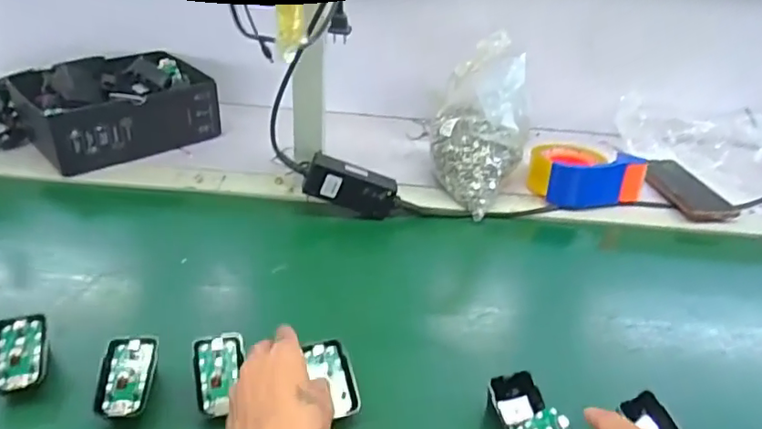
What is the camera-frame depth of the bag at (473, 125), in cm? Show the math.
Opposite edges: (511, 40), (446, 192)
Physical size across the line of sight ≈ 21.6 cm
Size in the image = sqrt((511 - 446)^2 + (192 - 40)^2) = 165 px
Focal length ≈ 560 px
Distance = focal length * physical size / size in the image = 560 * 21.6 / 165 = 73.3 cm
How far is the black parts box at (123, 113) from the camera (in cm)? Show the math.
Opposite edges: (19, 128), (216, 84)
Physical size across the line of sight ≈ 30.1 cm
Size in the image = sqrt((216 - 19)^2 + (128 - 84)^2) = 202 px
Distance = focal length * physical size / size in the image = 560 * 30.1 / 202 = 83.4 cm
